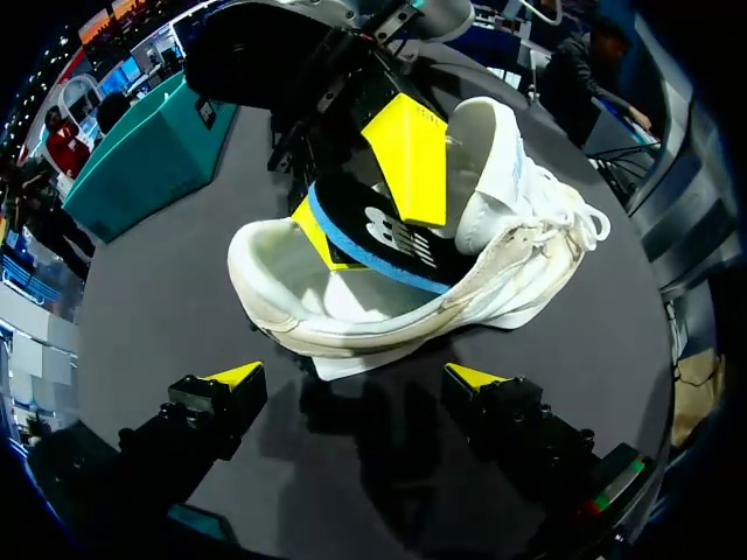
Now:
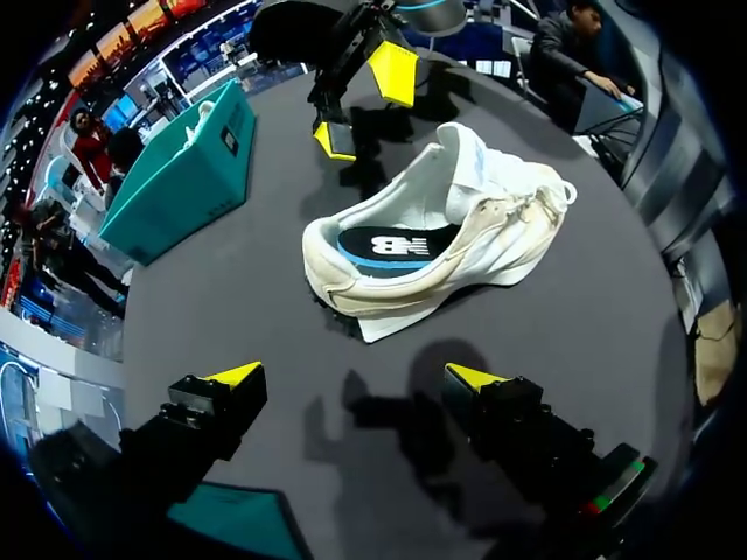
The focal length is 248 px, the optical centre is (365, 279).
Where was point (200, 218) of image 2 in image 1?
[163, 196]
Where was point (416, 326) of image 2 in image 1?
[386, 366]
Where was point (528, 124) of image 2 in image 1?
[545, 136]
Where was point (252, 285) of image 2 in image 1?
[202, 283]
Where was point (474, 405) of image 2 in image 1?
on the gripper
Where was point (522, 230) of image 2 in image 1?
[542, 267]
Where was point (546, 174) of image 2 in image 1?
[572, 198]
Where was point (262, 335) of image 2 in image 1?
[205, 346]
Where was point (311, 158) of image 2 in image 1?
hidden
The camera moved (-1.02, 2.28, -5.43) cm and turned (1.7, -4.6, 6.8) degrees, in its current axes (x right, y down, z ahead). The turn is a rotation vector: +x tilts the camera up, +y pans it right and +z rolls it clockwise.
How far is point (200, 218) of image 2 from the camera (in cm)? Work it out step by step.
Match in image 1: (163, 196)
Lens distortion: too large to triangulate
Depth by eye ≈ 33.8 cm
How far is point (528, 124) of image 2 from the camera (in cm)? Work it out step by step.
Match in image 1: (545, 136)
Lens distortion: too large to triangulate
Depth by eye ≈ 31.1 cm
